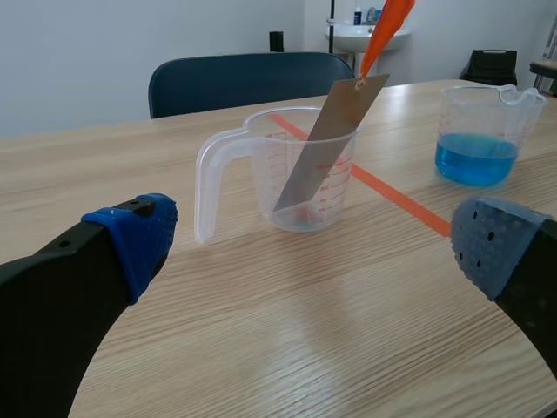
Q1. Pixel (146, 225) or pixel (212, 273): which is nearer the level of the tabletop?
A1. pixel (212, 273)

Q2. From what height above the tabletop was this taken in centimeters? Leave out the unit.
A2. 17.0

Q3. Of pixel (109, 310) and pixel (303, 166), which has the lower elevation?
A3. pixel (303, 166)

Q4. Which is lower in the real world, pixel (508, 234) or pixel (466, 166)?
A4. pixel (466, 166)

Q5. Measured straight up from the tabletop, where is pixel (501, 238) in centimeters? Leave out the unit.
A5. 11.7

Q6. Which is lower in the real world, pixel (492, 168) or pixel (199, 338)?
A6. pixel (199, 338)

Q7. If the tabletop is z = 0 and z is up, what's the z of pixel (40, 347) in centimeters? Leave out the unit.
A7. 11.6

